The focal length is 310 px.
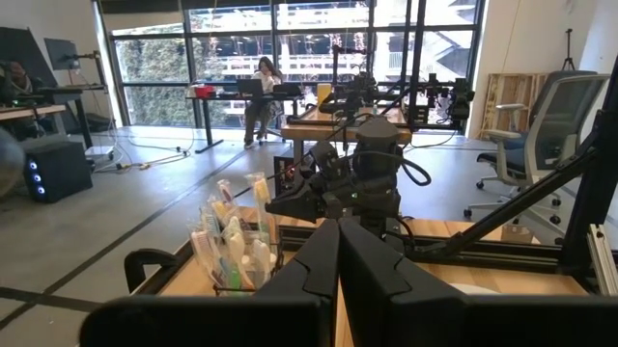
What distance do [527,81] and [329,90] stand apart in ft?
9.84

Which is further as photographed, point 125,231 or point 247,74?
point 247,74

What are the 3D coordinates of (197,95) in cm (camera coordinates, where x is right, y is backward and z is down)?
(-150.8, -414.5, -107.3)

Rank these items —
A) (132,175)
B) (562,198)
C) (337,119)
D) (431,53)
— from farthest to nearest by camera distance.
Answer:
1. (431,53)
2. (132,175)
3. (562,198)
4. (337,119)

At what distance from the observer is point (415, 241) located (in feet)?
2.14

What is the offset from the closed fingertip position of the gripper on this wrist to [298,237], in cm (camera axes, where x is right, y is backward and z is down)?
(-3.6, -56.6, 11.3)

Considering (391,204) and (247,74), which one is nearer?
(391,204)

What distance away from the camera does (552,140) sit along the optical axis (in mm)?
2021

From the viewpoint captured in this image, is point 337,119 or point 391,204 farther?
point 337,119

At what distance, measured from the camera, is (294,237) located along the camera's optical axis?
0.68 meters

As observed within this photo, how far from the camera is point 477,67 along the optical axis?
389.9 centimetres

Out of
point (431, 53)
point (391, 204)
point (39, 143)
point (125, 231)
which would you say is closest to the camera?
point (391, 204)

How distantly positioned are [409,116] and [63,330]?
2420 millimetres

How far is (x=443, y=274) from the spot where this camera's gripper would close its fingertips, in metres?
0.54

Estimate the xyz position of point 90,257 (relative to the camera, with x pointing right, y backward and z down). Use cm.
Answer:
(-150.8, -211.5, 55.7)

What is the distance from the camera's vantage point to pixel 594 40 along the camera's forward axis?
3.39 metres

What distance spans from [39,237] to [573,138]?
387.8 cm

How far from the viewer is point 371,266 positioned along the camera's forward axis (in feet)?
0.23

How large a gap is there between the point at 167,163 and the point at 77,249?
195.9 cm

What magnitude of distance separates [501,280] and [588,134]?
28.1 centimetres

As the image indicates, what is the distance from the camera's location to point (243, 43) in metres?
4.47

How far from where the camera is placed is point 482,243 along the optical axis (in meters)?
0.63

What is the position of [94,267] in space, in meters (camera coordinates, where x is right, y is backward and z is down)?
(-1.407, -2.009, 0.592)

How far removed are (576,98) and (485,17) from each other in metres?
2.28

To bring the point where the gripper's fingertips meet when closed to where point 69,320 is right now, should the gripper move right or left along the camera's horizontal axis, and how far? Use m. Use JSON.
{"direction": "left", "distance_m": 1.258}

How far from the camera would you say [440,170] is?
3533mm

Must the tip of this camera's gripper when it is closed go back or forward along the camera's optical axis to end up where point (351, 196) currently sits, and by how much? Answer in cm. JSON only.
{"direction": "forward", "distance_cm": 37.6}
